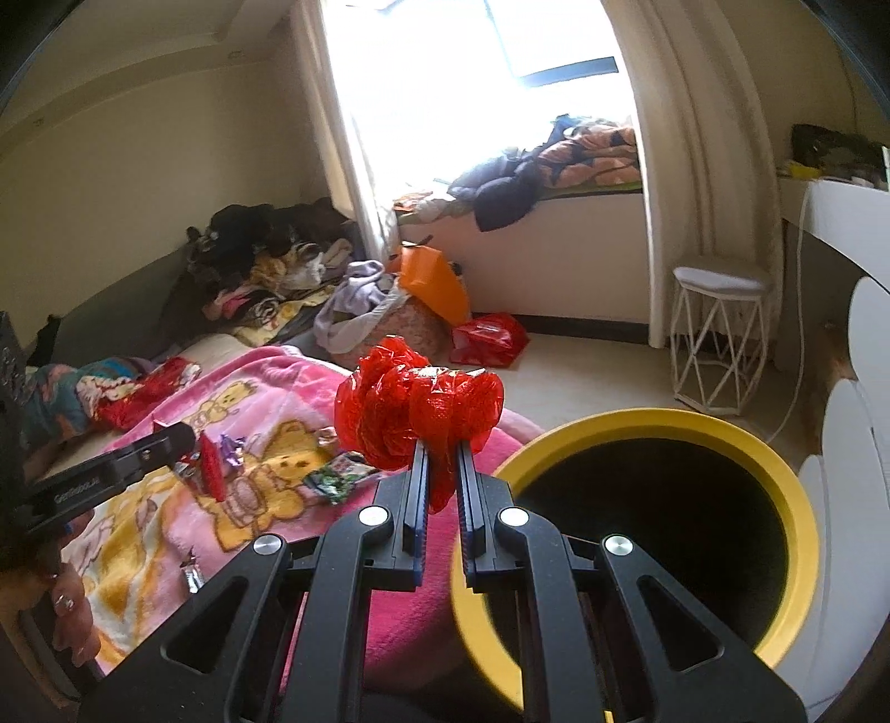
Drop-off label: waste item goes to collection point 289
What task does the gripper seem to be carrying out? Throwing away trash
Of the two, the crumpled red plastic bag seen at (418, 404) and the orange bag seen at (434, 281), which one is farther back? orange bag
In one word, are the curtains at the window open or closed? Open
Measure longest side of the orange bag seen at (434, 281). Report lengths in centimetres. 42.6
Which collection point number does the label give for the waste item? The label gives collection point 289.
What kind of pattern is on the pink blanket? Yellow cartoon bears
